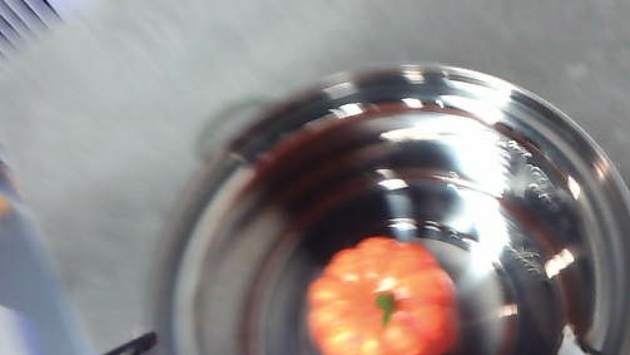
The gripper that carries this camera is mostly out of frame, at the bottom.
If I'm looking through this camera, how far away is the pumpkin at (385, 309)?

28.8 centimetres or so.

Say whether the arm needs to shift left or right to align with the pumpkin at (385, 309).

Pretty sure it's right.

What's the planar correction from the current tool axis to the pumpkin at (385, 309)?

You'd move 1.3 centimetres to the right and 6.5 centimetres down.

